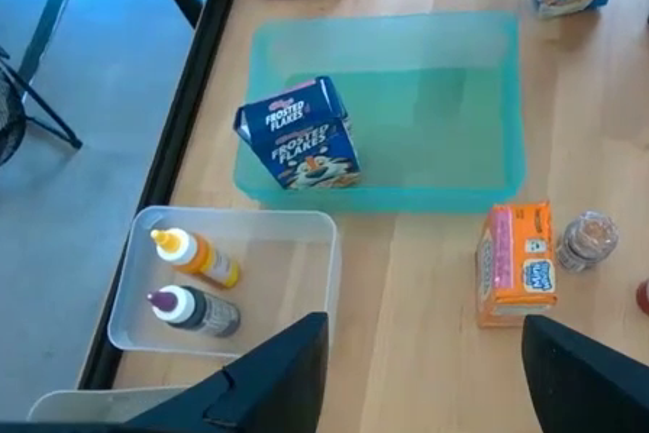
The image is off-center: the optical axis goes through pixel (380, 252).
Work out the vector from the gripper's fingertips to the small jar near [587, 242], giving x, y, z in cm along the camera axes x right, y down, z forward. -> (15.5, -2.7, 26.5)
